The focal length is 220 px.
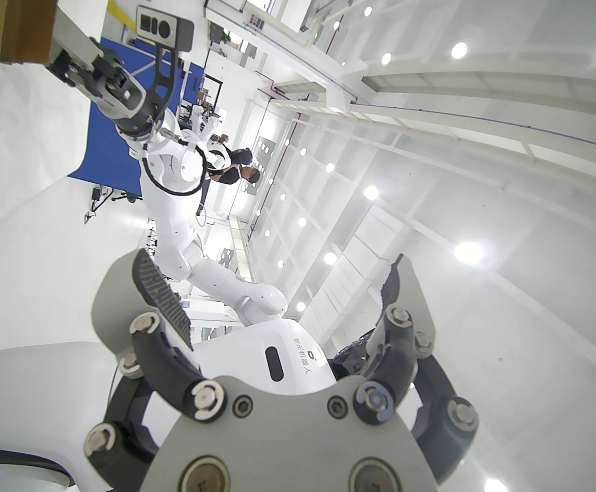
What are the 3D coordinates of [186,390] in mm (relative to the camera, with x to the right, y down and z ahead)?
(-29, 39, 61)

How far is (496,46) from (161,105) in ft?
14.90

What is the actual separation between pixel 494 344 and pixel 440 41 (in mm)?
4569

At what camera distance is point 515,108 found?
2.67m

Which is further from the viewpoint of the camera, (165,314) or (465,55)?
(465,55)

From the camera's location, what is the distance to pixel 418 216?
367.6cm

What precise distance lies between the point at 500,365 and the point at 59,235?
4862mm

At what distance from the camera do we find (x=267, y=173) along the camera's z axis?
24.909 feet

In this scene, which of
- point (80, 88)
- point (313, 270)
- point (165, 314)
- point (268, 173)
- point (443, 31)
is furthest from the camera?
point (268, 173)

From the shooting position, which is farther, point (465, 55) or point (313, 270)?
point (313, 270)

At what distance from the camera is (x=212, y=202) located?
23.018 feet

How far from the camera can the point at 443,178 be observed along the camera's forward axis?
3431 millimetres

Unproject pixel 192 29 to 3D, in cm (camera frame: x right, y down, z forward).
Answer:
(-11.9, -27.0, 25.1)

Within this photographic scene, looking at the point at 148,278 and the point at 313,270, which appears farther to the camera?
the point at 313,270

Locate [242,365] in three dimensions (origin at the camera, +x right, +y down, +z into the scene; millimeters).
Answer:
(-89, 213, 415)

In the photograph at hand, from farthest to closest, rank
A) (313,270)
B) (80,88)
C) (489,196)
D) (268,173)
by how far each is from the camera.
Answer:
(268,173), (313,270), (489,196), (80,88)

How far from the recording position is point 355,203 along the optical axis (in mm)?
4825

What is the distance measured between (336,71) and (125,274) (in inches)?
257.80

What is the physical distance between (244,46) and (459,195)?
6.59 metres

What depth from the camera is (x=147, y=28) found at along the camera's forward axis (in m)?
0.24

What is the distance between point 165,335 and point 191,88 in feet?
10.02

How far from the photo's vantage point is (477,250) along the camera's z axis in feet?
9.53

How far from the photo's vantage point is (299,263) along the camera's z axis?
20.459 ft
